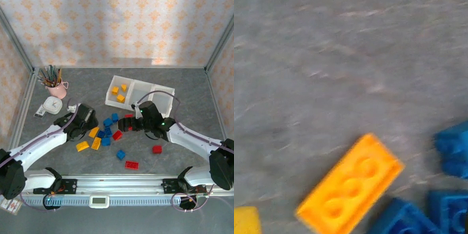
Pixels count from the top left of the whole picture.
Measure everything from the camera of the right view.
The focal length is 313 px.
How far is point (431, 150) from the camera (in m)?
0.22
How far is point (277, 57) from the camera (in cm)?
19.5
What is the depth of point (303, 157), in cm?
19.4
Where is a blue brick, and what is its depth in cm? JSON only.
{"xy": [404, 231], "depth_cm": 19.1}
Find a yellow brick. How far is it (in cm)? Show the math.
Position in the image: (350, 188)
Edge pixels: (314, 230), (386, 148)
Size in the image = √((386 - 314)² + (230 - 148)²) = 109 px
Real size ≈ 6.4 cm
Depth = focal length × real size / size in the image = 313 × 6.4 / 109 = 18.4 cm
